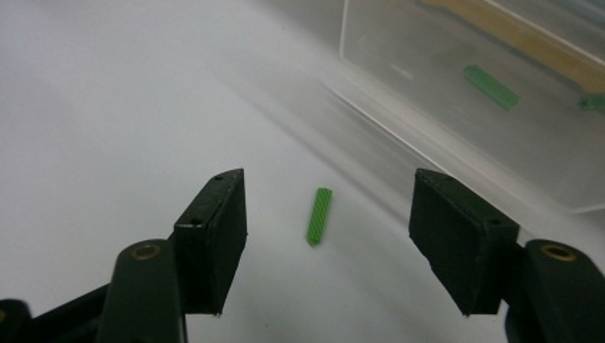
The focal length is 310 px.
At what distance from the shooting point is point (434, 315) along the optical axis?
0.417 feet

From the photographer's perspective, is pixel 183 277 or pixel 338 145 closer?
pixel 183 277

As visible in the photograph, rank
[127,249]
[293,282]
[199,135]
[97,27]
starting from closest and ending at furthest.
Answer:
[127,249], [293,282], [199,135], [97,27]

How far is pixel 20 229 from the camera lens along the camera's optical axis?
145 millimetres

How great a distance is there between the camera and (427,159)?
5.85 inches

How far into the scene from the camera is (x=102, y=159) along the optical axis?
0.508ft

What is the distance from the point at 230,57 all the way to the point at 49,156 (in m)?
0.105

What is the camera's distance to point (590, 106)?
0.505 ft

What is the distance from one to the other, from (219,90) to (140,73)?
0.046 meters

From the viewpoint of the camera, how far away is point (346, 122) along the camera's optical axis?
15.6 cm

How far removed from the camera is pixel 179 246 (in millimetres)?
66

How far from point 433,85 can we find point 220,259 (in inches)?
5.55

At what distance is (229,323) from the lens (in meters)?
0.129

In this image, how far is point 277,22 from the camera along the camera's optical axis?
177mm

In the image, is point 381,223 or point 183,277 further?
point 381,223

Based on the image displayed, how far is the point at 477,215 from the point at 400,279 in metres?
0.071

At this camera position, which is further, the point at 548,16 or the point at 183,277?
the point at 548,16

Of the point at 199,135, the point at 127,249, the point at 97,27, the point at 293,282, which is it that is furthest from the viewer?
the point at 97,27

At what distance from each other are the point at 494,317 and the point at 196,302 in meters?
0.113

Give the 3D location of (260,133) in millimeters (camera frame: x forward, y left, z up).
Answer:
(156, 21, 19)

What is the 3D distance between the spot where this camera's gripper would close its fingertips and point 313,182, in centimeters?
3.5

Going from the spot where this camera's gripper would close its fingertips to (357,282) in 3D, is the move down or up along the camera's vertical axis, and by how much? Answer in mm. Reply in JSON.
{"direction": "down", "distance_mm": 41}

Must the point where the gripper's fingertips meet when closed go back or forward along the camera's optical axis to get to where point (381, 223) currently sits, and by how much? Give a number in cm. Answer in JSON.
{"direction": "forward", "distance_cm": 2.8}

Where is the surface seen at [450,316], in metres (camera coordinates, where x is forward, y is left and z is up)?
(0.127, -0.061, -0.060)

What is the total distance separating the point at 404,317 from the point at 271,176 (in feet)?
0.275

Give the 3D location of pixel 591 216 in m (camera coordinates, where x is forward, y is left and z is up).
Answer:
(0.138, -0.129, -0.020)

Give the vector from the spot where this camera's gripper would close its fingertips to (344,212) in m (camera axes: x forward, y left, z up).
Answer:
(0.030, -0.011, -0.012)
